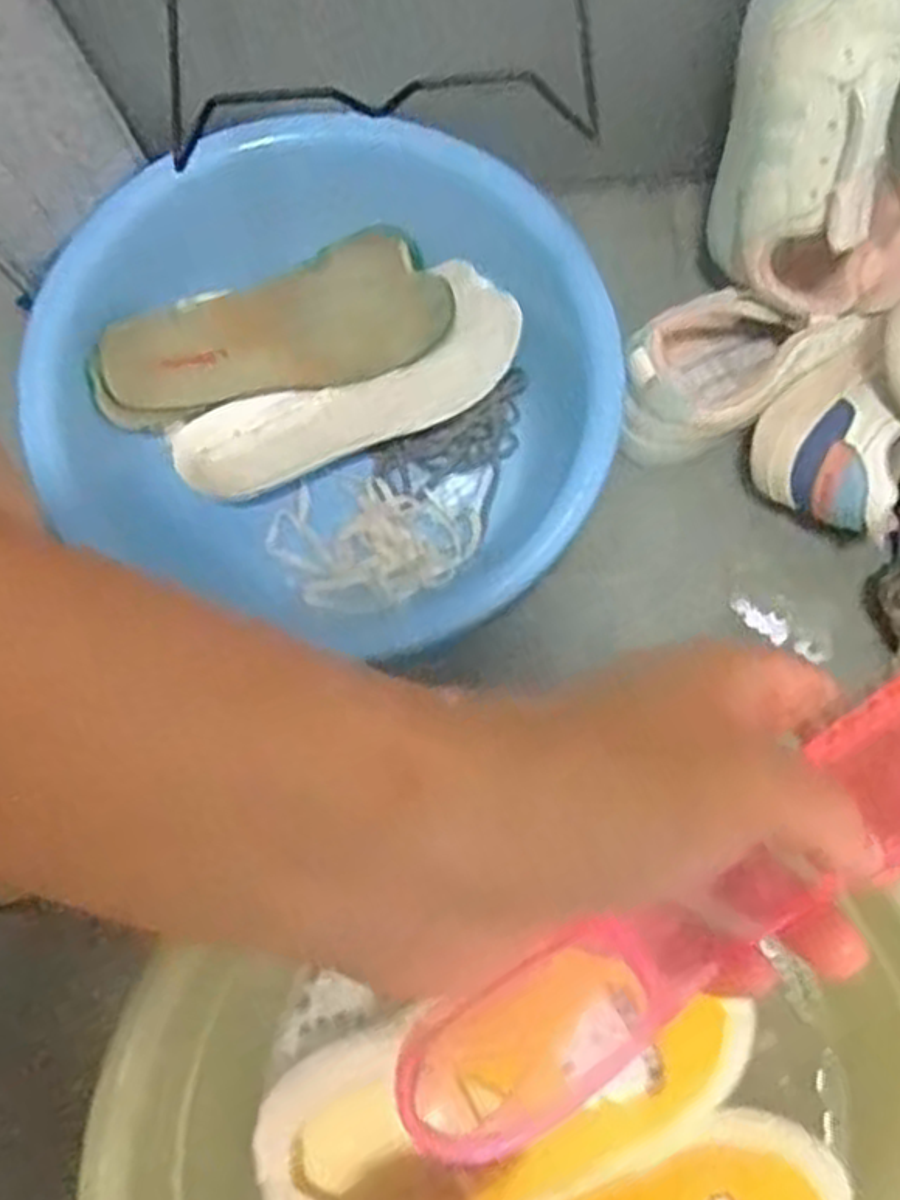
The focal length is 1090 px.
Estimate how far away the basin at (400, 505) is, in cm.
69.7
